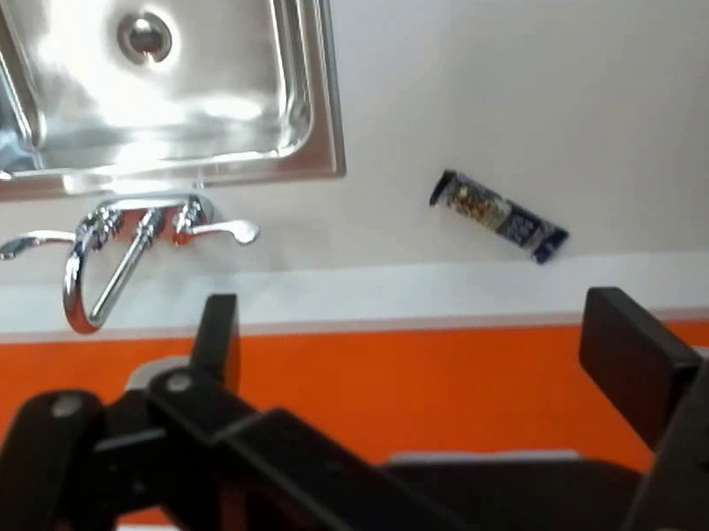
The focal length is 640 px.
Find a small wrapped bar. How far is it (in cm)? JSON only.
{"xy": [499, 215], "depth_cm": 73.8}
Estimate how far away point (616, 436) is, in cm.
57.1
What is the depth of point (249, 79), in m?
0.793
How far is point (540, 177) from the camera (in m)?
0.711
